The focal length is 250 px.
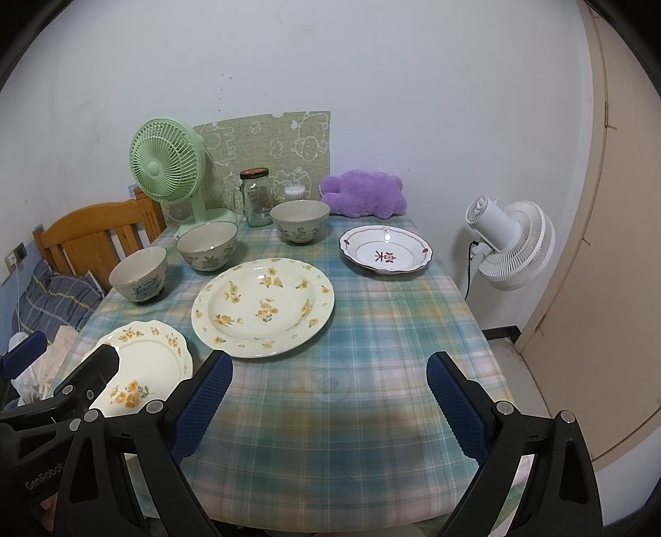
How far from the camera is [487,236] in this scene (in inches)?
23.38

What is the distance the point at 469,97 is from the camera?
20.07 inches

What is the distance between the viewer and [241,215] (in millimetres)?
681

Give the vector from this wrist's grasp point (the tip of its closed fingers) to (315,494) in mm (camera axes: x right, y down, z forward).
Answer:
(-13, 158, 44)

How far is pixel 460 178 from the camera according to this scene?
26.45 inches

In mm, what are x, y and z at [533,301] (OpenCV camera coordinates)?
(1047, 97, 992)

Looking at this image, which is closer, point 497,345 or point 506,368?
point 506,368

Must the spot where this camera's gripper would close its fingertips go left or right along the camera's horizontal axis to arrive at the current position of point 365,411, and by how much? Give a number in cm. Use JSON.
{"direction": "right", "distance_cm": 3.9}

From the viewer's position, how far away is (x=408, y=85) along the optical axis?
1.669 ft

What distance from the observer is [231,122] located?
56.0cm

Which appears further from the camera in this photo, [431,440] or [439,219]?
[439,219]

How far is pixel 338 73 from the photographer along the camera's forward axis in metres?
0.494

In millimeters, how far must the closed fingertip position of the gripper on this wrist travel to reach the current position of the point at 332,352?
191

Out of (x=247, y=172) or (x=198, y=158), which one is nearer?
(x=198, y=158)

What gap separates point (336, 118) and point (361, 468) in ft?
2.364

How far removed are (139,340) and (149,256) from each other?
19.1 cm

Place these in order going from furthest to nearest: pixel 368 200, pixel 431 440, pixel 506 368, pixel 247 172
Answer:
1. pixel 506 368
2. pixel 368 200
3. pixel 247 172
4. pixel 431 440

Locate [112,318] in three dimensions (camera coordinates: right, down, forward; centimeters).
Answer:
(-40.5, 6.7, 34.5)

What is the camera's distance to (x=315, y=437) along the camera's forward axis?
22.4cm

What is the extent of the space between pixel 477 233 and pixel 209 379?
71.2 centimetres

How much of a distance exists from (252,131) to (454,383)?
0.719m

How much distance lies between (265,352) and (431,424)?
7.88 inches

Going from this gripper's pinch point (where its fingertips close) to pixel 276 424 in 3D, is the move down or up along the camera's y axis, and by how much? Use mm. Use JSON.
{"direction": "down", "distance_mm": 113}

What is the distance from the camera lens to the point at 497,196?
0.698m

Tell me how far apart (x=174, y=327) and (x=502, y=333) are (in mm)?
1469

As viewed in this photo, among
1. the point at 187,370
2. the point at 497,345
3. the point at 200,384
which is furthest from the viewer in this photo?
the point at 497,345

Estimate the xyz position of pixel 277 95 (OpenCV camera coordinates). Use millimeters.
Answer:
(-134, -492, 526)
